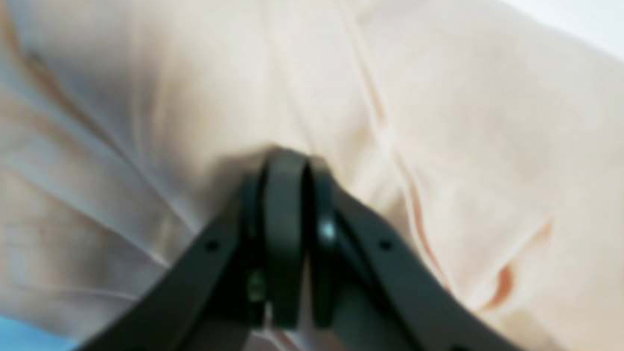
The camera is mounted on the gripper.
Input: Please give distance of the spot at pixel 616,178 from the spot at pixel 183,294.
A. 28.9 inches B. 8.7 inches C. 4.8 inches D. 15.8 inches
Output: C
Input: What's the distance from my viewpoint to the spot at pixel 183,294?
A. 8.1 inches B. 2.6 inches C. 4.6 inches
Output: B
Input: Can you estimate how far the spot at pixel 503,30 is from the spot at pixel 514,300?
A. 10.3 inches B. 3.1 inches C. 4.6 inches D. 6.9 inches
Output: B
